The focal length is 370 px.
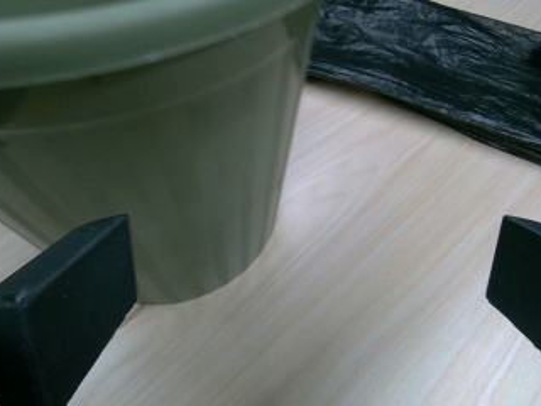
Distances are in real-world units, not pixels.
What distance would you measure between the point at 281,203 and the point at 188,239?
12.0cm

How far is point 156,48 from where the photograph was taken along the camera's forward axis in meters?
0.097

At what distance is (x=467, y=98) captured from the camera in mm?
355

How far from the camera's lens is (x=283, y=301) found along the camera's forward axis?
0.800ft

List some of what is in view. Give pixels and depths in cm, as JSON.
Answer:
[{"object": "bag", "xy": [462, 76], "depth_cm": 38.5}, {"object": "bucket", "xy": [131, 151], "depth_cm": 12.4}]

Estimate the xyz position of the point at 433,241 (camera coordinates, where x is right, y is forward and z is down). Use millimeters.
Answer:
(122, 271, 29)

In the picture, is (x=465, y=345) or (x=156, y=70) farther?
(x=465, y=345)

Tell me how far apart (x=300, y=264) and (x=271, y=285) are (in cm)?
2.5

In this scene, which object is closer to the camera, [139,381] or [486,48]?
[139,381]

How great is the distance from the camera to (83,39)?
91mm

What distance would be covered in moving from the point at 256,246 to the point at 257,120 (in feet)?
0.372

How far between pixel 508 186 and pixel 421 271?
0.119 metres

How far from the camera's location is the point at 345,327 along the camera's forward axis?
235 mm

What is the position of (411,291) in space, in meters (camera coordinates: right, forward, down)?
(0.097, 0.249, 0.061)

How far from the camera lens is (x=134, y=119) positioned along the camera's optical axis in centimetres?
11.4

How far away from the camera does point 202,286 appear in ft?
0.761

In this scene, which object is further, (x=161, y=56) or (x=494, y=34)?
(x=494, y=34)

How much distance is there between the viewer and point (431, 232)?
27.6 centimetres
